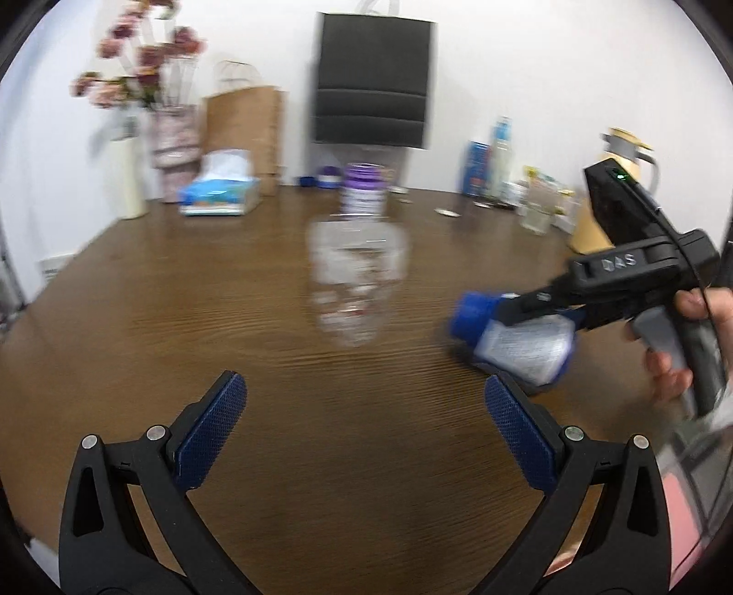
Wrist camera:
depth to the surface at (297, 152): 65cm.
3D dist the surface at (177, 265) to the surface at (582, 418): 49cm.
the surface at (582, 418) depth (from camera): 17cm.
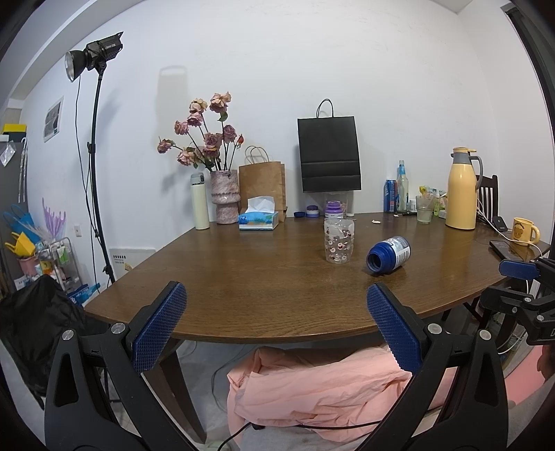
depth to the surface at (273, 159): 99cm.
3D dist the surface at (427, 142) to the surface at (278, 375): 127cm.
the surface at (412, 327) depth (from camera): 6cm.
